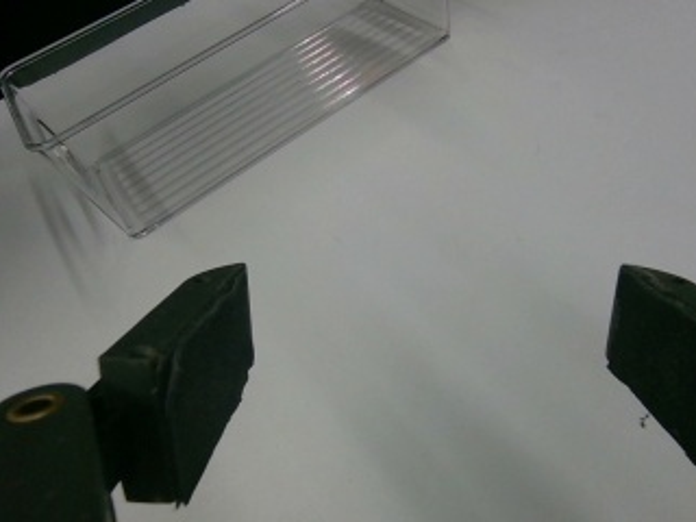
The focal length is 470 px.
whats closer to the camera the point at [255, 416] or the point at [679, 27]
The point at [255, 416].

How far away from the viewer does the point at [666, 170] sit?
21.6 cm.

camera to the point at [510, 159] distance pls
24.6 cm.

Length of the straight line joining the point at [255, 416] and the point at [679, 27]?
32.7 cm.

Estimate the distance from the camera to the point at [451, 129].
27.0 cm.

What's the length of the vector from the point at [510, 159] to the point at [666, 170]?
7.5 cm.

